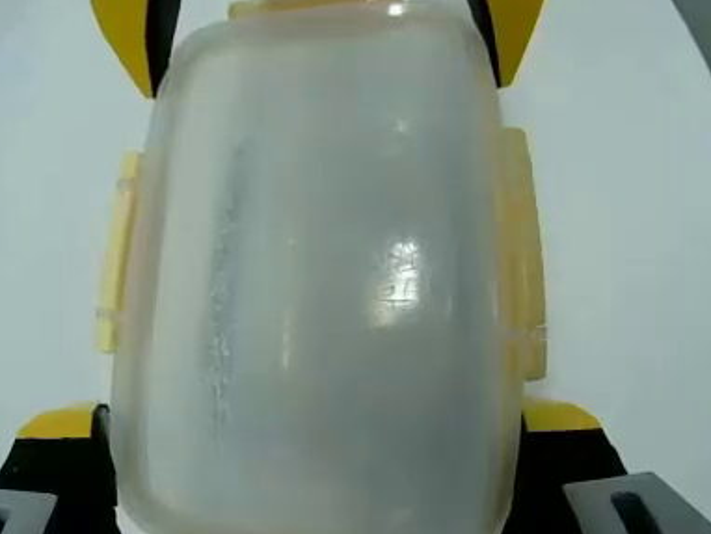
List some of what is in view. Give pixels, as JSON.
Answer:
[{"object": "clear plastic food container", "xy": [317, 280]}]

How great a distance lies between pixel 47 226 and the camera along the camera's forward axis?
0.626 feet

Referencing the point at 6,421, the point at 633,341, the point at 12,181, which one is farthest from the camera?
the point at 12,181

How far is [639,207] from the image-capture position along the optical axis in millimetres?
153

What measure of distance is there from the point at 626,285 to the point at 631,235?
0.078 ft

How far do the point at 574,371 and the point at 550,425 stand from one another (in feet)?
0.226

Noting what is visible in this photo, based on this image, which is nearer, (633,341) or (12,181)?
(633,341)

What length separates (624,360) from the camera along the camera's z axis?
14.2 centimetres

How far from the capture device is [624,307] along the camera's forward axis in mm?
146

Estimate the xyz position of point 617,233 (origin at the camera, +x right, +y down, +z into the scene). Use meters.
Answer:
(0.121, -0.011, 0.153)

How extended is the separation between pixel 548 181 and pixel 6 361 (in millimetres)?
327

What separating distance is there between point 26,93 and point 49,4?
14.7 cm

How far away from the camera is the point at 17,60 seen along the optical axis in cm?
24.2

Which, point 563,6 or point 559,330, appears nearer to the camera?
point 559,330

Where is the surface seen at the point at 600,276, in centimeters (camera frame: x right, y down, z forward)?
(10.8, 0.7, 15.1)

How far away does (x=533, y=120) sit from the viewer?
16.7 centimetres

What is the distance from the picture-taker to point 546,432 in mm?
87

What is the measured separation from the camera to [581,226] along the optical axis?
0.511 feet
